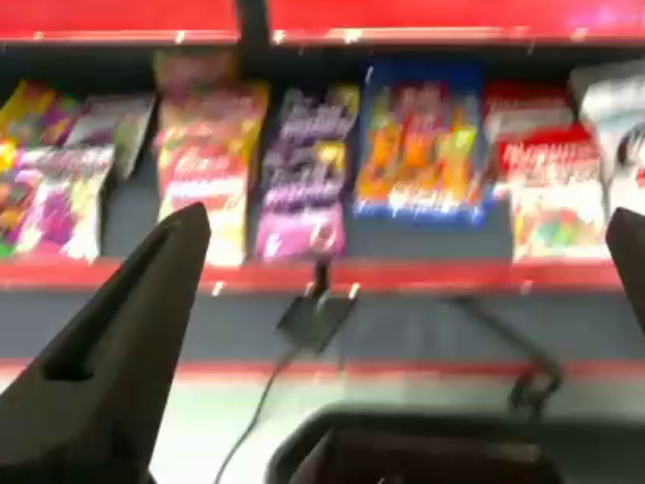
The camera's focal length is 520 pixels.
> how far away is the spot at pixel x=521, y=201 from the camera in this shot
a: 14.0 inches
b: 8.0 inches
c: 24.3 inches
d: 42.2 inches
c
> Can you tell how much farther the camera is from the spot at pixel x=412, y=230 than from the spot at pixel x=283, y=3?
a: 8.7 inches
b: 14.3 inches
b
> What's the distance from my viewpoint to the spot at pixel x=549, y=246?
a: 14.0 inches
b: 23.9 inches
b
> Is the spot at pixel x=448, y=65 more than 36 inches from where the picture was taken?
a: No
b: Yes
a
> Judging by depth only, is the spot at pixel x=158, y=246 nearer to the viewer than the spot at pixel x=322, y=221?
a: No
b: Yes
b
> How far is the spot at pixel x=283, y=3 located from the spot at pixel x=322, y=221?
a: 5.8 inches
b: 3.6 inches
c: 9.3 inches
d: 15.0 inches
d
